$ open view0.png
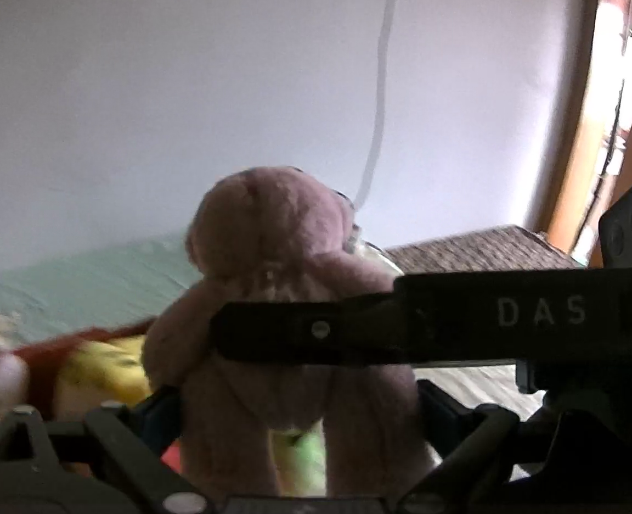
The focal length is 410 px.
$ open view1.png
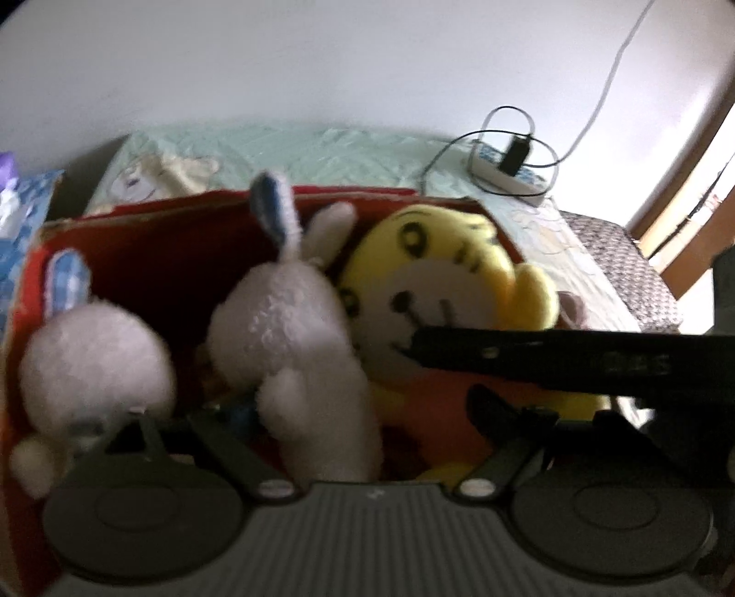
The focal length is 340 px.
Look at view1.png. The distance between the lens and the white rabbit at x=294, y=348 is 12.7cm.
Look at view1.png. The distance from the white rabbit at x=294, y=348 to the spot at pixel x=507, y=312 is 11.0cm.
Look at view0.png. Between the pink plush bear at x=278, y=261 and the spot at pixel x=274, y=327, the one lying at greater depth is the pink plush bear at x=278, y=261.
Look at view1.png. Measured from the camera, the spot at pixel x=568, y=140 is 70.9cm away.
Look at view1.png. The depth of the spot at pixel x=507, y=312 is 17.1cm.
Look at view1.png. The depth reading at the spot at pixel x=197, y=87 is 39.1cm.
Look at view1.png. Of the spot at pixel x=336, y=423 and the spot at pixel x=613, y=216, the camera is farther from the spot at pixel x=613, y=216.
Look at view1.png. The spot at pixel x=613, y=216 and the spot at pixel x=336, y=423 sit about 134.7cm from each other.
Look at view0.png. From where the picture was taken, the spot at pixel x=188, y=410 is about 11.8cm away.
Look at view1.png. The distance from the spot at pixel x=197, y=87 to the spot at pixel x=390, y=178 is 34.2cm.
